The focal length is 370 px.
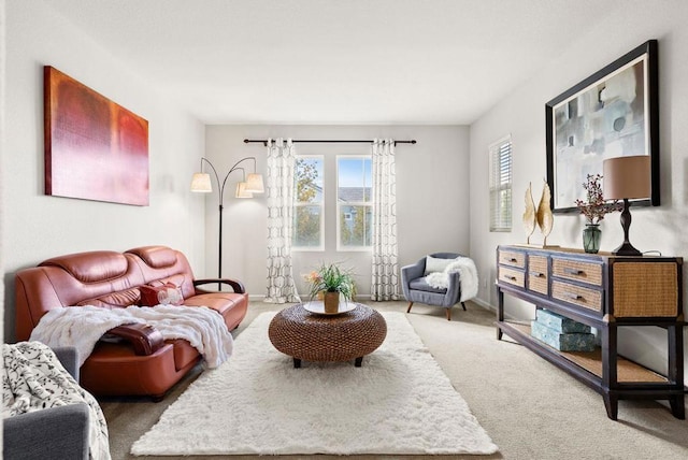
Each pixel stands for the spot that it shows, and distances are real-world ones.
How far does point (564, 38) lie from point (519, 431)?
10.4ft

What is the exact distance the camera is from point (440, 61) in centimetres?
371

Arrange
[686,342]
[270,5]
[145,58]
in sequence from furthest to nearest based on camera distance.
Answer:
[145,58]
[270,5]
[686,342]

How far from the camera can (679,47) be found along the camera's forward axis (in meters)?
2.38

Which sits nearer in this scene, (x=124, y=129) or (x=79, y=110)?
(x=79, y=110)

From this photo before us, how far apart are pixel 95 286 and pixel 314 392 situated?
1918 mm

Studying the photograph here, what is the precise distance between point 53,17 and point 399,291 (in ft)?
16.4

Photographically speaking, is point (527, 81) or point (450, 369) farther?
point (527, 81)

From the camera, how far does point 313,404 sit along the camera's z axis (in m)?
2.36

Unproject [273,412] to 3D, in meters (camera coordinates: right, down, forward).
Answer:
(-0.43, 1.11, 2.28)

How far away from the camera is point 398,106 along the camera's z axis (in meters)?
5.05

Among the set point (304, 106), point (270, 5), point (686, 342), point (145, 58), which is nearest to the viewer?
point (686, 342)

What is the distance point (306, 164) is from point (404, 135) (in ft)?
5.31

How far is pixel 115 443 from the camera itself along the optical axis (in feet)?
6.57

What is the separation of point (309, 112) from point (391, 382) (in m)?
3.88

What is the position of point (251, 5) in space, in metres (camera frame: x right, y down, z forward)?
(-0.69, -1.67, 2.79)

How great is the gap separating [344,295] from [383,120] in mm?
3358

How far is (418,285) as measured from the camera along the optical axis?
15.9 feet

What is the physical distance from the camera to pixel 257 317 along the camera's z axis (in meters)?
4.69

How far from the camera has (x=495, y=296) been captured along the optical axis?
5.04 m

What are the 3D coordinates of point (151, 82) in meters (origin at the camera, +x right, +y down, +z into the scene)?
(-2.18, -1.67, 4.23)

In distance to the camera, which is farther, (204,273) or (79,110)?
(204,273)

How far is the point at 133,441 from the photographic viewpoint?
202cm
